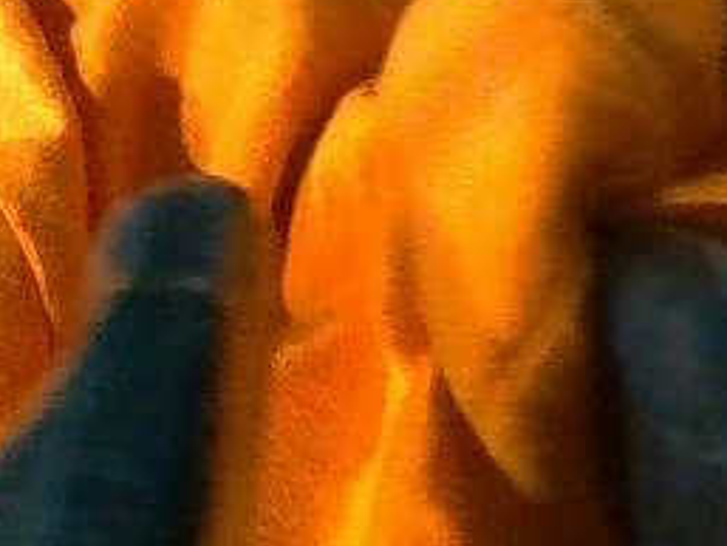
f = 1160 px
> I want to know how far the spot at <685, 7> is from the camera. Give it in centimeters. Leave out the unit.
10.2
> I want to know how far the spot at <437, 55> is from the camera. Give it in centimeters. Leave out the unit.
9.7
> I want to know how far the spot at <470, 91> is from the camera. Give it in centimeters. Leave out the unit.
9.3
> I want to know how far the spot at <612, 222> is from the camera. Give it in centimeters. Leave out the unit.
9.3
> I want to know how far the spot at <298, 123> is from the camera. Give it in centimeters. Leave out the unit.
14.3
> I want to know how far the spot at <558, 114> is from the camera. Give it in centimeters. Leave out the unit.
8.8
